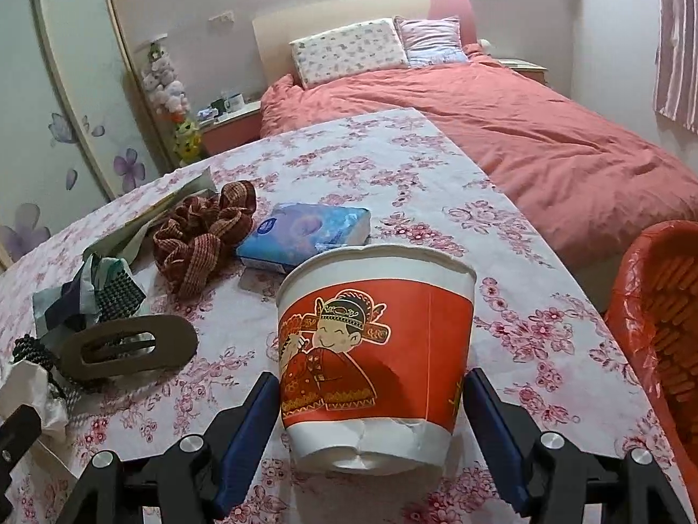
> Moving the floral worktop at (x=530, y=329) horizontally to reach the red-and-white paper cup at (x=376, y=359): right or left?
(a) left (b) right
a
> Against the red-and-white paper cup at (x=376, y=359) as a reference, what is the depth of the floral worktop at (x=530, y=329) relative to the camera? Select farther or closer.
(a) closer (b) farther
b
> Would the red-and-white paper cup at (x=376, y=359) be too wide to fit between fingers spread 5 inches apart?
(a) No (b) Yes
a
